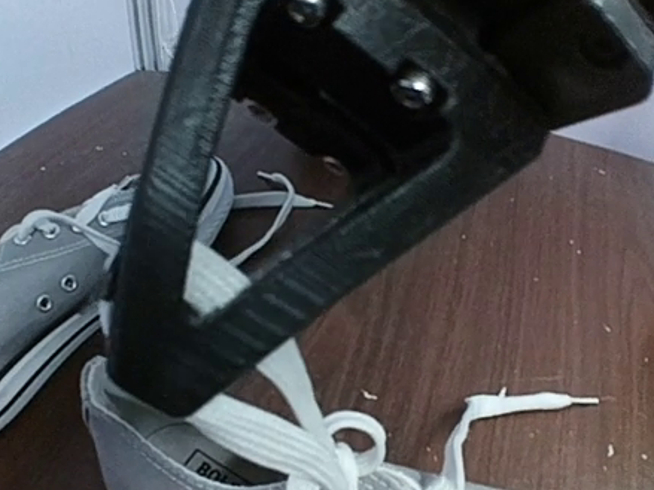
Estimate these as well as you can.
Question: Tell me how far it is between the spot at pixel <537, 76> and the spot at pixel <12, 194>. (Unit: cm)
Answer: 44.8 cm

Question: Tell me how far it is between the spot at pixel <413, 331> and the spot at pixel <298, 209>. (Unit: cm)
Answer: 13.7 cm

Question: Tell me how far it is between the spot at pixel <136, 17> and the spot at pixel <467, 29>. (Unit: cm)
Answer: 71.6 cm

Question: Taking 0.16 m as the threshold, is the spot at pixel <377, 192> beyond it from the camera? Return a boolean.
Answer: false

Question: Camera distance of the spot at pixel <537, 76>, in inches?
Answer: 2.8 in

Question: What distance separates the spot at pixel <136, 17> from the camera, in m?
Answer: 0.648 m

